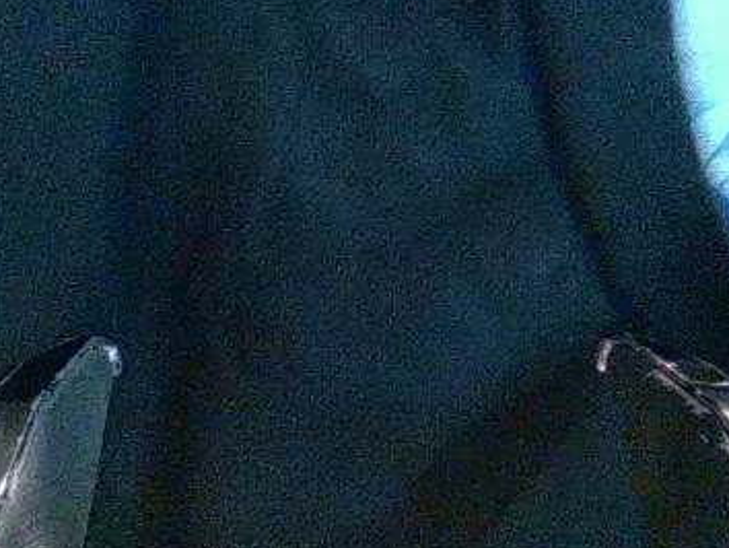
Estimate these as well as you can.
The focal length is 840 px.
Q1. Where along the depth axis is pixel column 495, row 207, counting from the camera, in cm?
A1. 10.8

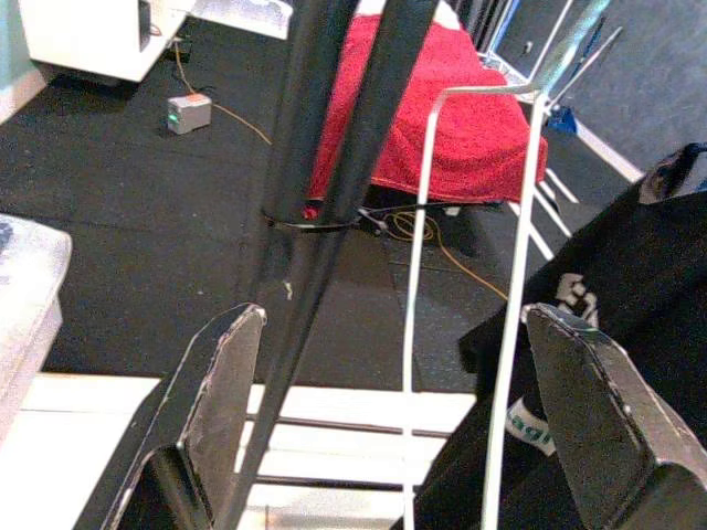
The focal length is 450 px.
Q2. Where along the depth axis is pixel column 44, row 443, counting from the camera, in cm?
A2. 73.9

